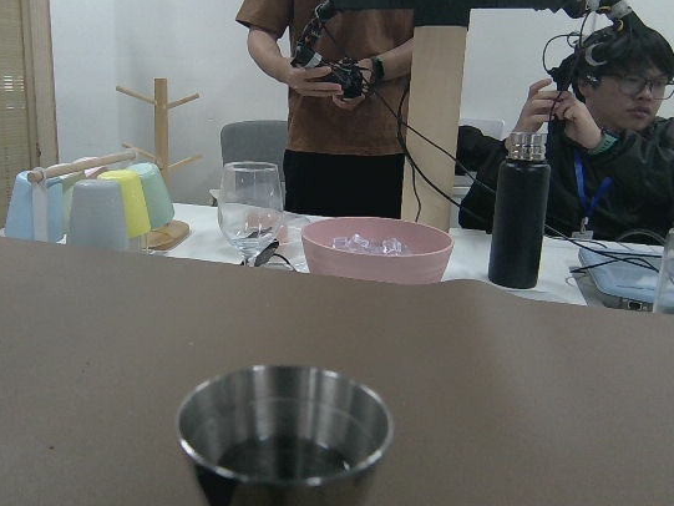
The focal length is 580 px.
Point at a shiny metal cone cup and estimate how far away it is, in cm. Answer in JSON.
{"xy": [284, 436], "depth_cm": 14.4}
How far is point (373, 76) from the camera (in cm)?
138.9
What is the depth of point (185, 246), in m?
1.033
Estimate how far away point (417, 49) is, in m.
1.087
